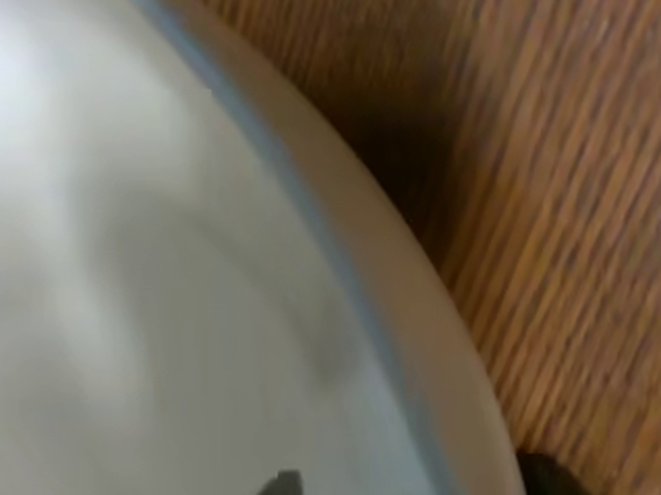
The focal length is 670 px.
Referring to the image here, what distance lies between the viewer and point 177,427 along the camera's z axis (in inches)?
4.83

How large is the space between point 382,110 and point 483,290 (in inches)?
1.21

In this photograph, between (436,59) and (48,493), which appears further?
(48,493)

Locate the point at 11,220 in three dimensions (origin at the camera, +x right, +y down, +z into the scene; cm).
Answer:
(-5.9, -0.5, 13.2)

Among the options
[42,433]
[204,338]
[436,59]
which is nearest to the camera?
[436,59]

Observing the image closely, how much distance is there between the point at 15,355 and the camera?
5.54 inches

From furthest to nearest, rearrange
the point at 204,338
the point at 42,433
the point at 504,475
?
the point at 42,433 → the point at 204,338 → the point at 504,475

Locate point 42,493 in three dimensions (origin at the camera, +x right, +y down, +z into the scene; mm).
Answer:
(-59, 51, 144)

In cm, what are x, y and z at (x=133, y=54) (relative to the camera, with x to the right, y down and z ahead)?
(-3.0, -2.9, 10.7)

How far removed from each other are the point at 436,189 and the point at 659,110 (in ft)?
0.106

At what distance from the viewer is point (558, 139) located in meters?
0.088

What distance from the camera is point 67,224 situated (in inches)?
4.96

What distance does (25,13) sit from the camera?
0.114 m

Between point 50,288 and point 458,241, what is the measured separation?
7.9 centimetres

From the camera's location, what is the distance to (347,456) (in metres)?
0.105

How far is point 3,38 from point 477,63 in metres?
0.079

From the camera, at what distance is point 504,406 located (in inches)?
3.82

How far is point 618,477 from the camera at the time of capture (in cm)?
8.9

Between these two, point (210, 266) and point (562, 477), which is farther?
point (210, 266)

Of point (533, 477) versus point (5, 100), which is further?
point (5, 100)

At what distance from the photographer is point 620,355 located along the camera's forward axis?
87 millimetres

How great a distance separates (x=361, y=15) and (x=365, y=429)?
0.206 ft

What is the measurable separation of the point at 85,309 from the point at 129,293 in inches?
0.47
